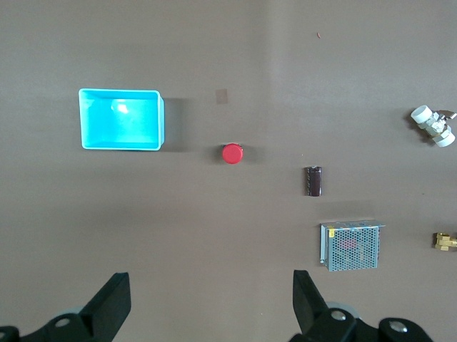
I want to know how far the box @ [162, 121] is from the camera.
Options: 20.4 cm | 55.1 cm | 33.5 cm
55.1 cm
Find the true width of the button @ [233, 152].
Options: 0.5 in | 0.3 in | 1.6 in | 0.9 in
1.6 in
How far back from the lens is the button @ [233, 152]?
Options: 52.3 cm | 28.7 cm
52.3 cm
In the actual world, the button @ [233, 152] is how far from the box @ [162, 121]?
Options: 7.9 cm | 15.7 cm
15.7 cm
